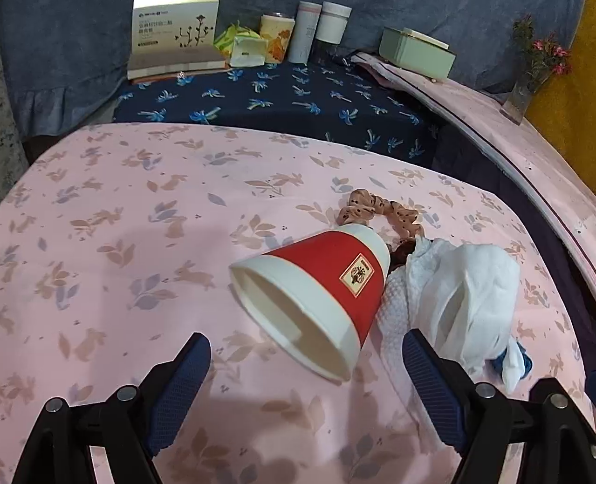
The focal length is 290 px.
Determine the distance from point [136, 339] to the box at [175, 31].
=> Straight line: 27.4 in.
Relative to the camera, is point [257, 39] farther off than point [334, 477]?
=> yes
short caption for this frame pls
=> Gripper approaching a tipped-over paper cup
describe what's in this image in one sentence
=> A black two-fingered gripper reaches toward a red and white paper cup lying on its side on a pink leaf-print cloth, next to a scrunchie and some crumpled white material, with boxes, cups and a vase of flowers behind.
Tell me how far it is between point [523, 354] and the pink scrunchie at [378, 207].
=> Best guess: 6.9 in.
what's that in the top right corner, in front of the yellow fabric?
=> a vase of pink flowers
